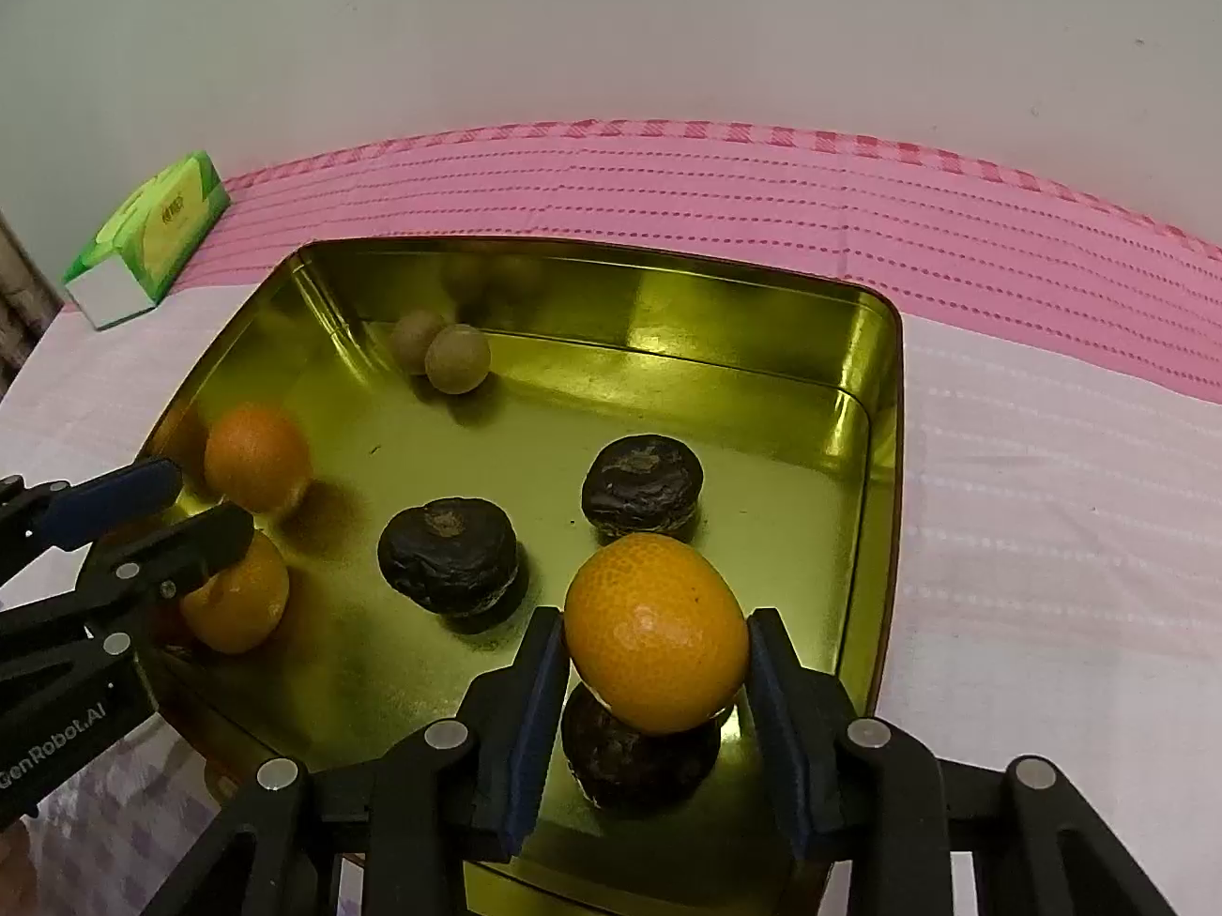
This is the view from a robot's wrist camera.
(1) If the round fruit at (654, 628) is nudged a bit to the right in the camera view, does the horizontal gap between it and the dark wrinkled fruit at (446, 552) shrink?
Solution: no
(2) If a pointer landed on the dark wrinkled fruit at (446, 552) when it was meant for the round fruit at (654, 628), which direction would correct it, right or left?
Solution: right
